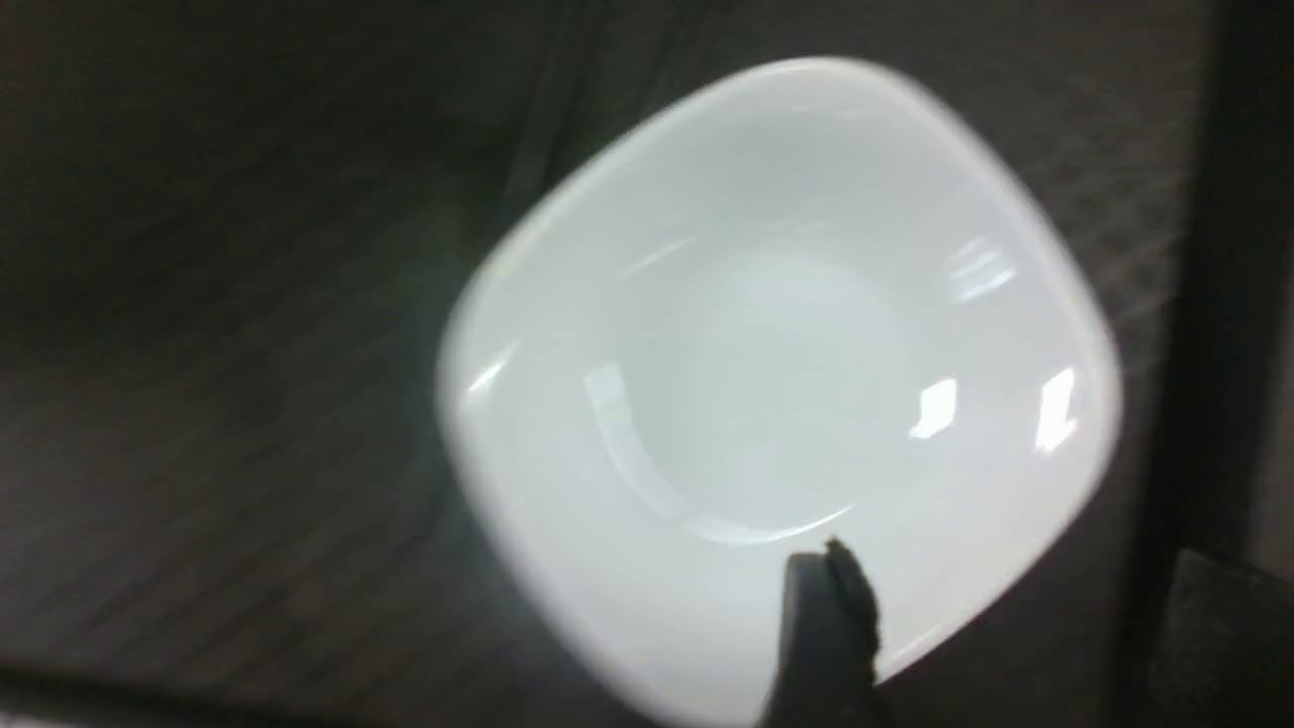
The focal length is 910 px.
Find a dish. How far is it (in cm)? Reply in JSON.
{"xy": [778, 383], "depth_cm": 23.4}
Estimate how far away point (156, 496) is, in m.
0.244
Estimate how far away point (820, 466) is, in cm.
22.9
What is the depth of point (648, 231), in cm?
22.8
